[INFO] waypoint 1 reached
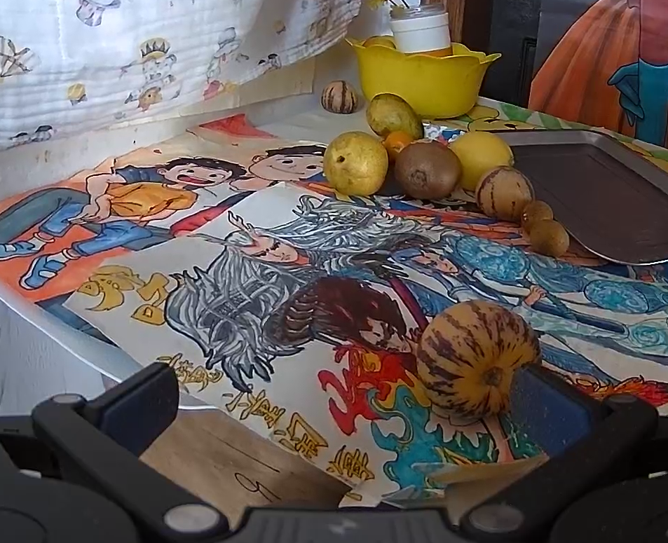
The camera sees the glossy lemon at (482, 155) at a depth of 0.439 metres.
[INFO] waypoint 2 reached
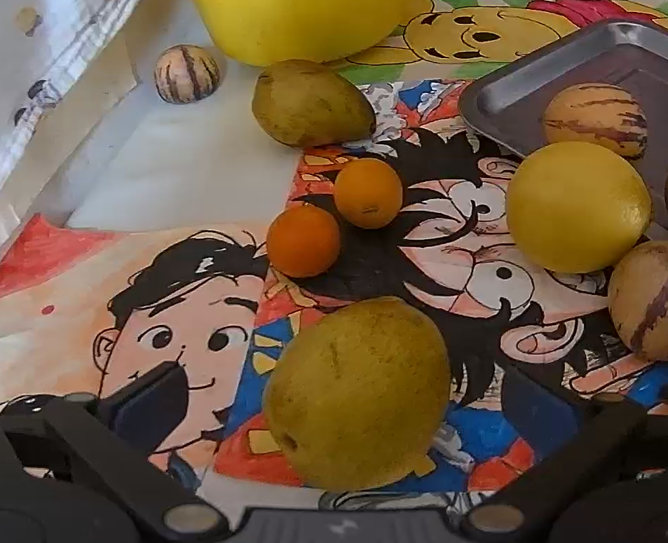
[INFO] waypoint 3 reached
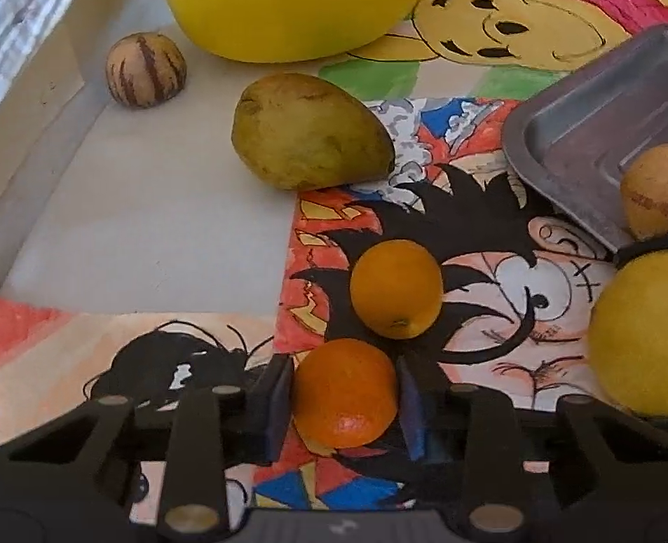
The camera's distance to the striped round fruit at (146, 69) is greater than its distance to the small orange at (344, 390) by 0.139 metres.
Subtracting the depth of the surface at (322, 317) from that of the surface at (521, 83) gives 0.068 metres.
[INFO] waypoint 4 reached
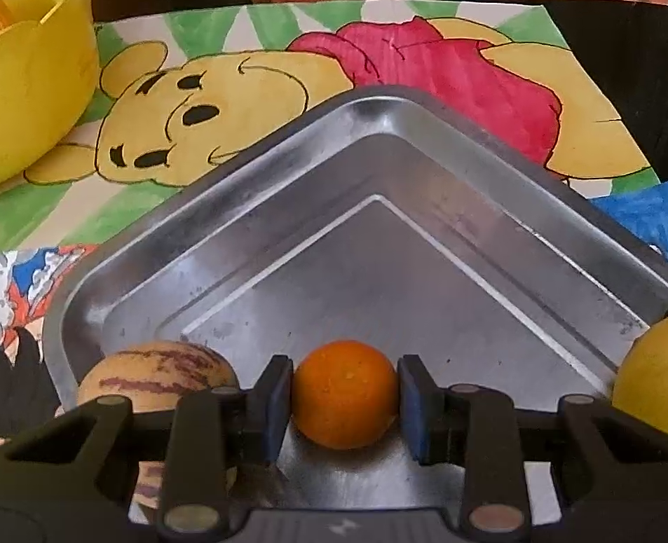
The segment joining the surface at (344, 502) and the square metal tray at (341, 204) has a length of 0.122 metres.
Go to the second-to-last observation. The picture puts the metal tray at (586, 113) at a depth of 0.245 metres.
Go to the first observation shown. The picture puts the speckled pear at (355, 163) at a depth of 0.399 metres.
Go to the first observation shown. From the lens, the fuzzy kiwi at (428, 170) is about 0.411 metres away.
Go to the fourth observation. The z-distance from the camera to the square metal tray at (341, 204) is 0.220 metres.
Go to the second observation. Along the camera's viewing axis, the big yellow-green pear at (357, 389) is 0.133 metres out.
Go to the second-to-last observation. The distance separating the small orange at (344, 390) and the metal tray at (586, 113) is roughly 0.204 metres.
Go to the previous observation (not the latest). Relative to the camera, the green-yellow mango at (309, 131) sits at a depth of 0.206 metres.
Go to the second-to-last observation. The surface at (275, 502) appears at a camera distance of 0.155 metres.
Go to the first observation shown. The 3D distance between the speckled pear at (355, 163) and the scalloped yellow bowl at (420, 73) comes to 0.302 metres.
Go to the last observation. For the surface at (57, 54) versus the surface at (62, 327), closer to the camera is the surface at (62, 327).
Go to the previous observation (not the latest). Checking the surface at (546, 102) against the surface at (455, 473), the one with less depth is the surface at (455, 473).
